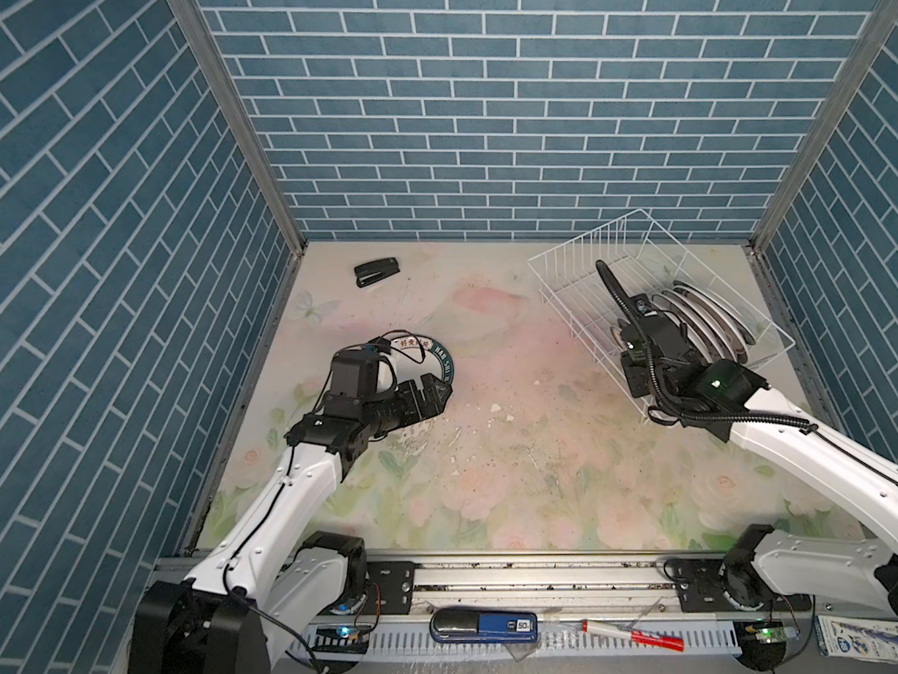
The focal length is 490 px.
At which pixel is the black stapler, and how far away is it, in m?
(366, 273), 1.130 m
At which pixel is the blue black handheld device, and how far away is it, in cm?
(451, 624), 67.1 cm
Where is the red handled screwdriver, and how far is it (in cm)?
(643, 639), 70.6 cm
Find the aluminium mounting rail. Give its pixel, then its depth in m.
(521, 609), 0.745 m
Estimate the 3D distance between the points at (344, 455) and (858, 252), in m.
0.97
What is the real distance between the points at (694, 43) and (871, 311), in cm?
59.0
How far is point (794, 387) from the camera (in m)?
0.99
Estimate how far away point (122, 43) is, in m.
0.70
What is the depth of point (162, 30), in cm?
79.4
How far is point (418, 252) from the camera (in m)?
1.22
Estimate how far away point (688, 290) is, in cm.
93.3
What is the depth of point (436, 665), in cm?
69.0
